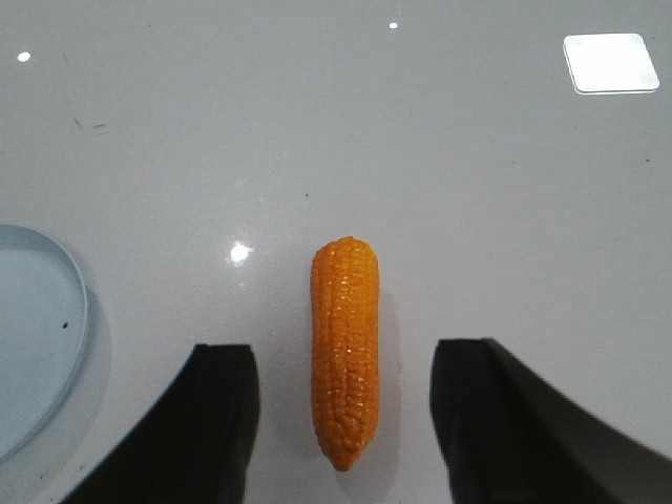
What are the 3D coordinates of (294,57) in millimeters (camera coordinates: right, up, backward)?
(-35, 170, -484)

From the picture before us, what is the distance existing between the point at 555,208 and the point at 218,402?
348 mm

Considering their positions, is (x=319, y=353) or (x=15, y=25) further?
(x=15, y=25)

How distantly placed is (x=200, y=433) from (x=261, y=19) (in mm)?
501

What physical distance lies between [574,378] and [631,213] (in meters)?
0.14

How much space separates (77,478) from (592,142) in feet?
1.41

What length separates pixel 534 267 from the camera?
0.36m

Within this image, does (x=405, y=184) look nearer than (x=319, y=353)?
No

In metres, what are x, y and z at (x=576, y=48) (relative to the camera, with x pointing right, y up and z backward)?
(0.218, 0.171, -0.466)

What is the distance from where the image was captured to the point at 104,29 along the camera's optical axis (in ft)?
1.71

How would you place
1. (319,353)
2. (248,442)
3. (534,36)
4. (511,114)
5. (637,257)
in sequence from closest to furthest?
(248,442), (319,353), (637,257), (511,114), (534,36)

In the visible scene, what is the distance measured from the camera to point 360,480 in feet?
0.98

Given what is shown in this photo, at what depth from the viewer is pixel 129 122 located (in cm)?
45.3

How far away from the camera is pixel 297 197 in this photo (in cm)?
40.1

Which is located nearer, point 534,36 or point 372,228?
point 372,228

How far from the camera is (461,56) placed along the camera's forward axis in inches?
18.55

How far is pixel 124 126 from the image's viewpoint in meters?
0.45

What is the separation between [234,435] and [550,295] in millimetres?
306

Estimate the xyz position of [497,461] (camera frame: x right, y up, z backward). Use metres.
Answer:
(0.025, -0.034, -0.080)

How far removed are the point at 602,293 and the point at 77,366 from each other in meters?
0.35

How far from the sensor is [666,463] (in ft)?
0.23

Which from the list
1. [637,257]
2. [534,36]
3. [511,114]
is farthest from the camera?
[534,36]

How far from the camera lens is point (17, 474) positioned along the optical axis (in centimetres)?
31.0
